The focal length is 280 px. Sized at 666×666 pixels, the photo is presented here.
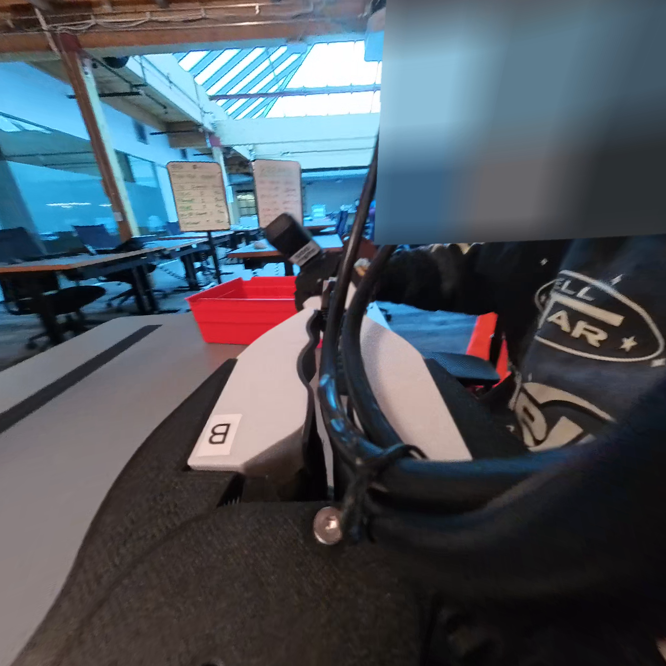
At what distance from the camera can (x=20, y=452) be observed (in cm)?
32.7

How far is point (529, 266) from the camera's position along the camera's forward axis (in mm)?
363

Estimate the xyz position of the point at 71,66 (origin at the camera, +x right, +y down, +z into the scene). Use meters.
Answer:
(-3.110, -3.172, 3.320)

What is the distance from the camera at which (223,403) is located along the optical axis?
7.8 cm

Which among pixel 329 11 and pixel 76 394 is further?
pixel 329 11

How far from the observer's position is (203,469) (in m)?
0.06

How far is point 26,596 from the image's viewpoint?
0.20 meters

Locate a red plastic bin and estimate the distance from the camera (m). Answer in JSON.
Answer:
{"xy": [241, 313], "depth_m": 0.538}

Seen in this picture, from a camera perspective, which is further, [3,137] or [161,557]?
[3,137]

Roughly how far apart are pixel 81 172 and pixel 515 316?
687.4 cm

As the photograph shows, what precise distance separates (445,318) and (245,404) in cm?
282.1

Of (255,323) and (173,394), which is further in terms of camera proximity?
(255,323)

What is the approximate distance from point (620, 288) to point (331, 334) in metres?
0.28

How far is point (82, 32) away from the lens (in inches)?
125.09

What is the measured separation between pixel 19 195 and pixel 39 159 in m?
0.69

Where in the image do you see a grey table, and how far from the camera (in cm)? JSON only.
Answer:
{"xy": [90, 396], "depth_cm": 43.2}

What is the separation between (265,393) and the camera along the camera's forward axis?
0.08 meters

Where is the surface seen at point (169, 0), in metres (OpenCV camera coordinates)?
(-1.825, -3.705, 3.117)

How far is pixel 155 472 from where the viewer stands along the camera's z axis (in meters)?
0.06
